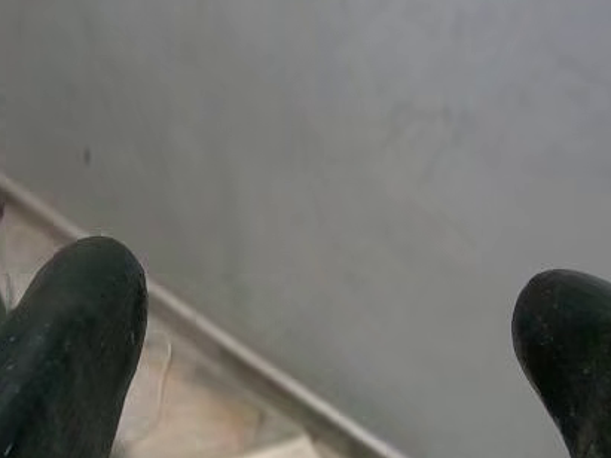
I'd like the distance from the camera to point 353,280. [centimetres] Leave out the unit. 71.9
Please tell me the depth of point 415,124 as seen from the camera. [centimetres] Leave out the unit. 55.3
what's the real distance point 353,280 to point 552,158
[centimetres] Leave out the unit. 29.7
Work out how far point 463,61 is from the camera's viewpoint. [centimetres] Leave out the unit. 49.5
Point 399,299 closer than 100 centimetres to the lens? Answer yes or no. Yes.
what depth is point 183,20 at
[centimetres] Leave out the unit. 68.9
